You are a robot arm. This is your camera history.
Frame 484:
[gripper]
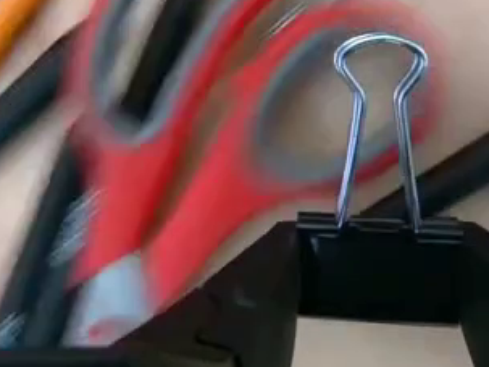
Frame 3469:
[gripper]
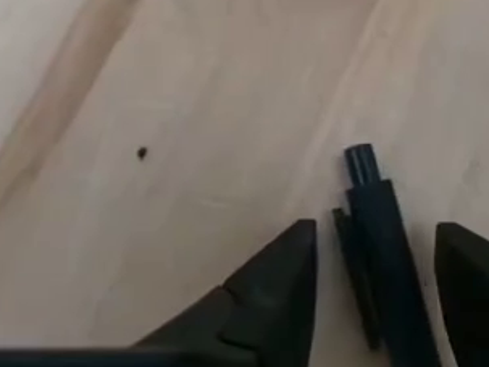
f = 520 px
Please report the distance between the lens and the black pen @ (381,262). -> Somewhere near 9.8 cm.
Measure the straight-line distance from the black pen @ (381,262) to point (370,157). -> approx 2.1 cm
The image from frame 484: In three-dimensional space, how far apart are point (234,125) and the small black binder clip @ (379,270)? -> About 4.5 cm apart.
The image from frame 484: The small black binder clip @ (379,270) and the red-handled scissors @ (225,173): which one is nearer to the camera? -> The small black binder clip sits closer.
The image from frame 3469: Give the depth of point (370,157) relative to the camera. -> It's 10.1 cm away.
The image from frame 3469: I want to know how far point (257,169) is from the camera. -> It's 10.4 cm away.
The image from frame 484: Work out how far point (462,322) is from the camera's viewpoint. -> About 9.2 cm from the camera.
